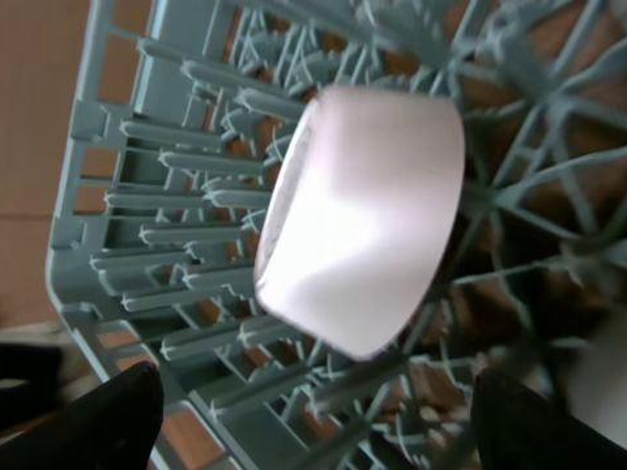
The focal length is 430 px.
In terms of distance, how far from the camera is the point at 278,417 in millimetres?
305

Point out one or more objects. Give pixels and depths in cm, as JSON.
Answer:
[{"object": "white bowl", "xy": [357, 214], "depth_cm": 16.1}, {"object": "dish rack", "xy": [135, 196], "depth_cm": 36.7}]

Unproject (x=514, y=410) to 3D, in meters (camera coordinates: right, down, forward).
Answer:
(0.037, 0.032, 0.076)

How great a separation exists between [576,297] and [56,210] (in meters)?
0.364

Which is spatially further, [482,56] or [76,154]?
[76,154]

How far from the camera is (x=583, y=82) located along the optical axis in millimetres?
189

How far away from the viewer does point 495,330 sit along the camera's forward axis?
221 millimetres

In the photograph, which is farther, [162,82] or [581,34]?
[162,82]

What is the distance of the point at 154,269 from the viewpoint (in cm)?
38.9

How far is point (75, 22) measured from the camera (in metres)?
0.355

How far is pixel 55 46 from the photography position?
0.355m

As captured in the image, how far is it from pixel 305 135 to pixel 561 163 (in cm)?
12.1

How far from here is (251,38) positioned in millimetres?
313

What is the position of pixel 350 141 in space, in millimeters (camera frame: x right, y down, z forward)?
(14, -36, 162)

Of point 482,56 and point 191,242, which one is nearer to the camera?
point 482,56

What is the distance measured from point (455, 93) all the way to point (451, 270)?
9.6cm

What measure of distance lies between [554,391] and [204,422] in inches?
8.33

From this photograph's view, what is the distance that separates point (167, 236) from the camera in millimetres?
374
